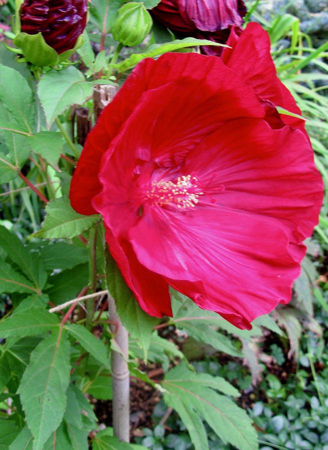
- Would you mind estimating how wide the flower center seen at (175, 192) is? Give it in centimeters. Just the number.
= 2.7
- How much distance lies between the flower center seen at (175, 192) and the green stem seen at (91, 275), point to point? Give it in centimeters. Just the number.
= 11.6
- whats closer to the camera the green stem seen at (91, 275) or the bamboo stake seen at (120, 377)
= green stem
